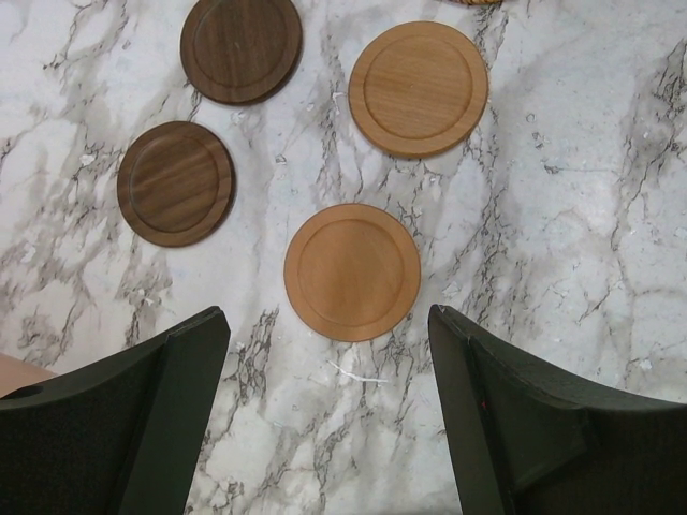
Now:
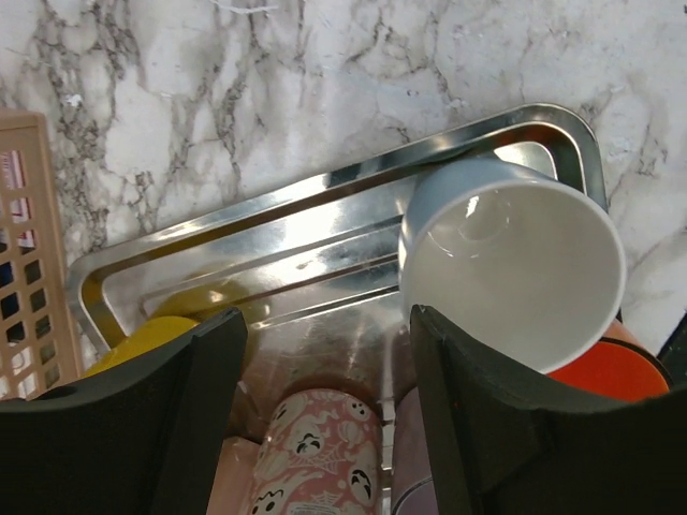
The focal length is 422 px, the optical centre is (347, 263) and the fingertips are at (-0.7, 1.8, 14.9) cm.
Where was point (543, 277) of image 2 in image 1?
out of view
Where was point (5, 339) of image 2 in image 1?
out of view
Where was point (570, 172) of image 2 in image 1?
out of view
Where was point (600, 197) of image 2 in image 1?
out of view
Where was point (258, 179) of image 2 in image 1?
[340, 512]
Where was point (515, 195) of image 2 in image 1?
out of view
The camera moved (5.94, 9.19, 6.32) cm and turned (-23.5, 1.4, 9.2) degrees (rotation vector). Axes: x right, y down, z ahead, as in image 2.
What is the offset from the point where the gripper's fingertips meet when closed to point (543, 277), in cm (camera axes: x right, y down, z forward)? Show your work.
Same point in image 1: out of view, so can't triangulate
Depth ≈ 19.8 cm
Right of the camera = (x - centre x) · depth / focal length = (543 - 347) · 19.8 / 422 = 9.2 cm
Down from the camera = (y - centre y) · depth / focal length = (277 - 263) · 19.8 / 422 = 0.7 cm
From the fingertips = (right, down, depth) - fingertips = (9.2, 0.7, 19.8) - (-0.7, 1.8, 14.9) = (9.9, -1.1, 4.9) cm
If I closed now, would that point be between the fingertips? no
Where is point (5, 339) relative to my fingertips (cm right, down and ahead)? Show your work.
Same point in image 1: out of view, so can't triangulate
Depth ≈ 25.2 cm
Right of the camera ≈ -20.7 cm
Down from the camera ≈ 4.6 cm
From the fingertips = (right, down, depth) - fingertips = (-20.7, 4.6, 25.2) - (-0.7, 1.8, 14.9) = (-20.0, 2.8, 10.3) cm
If I closed now, would that point be between the fingertips? no
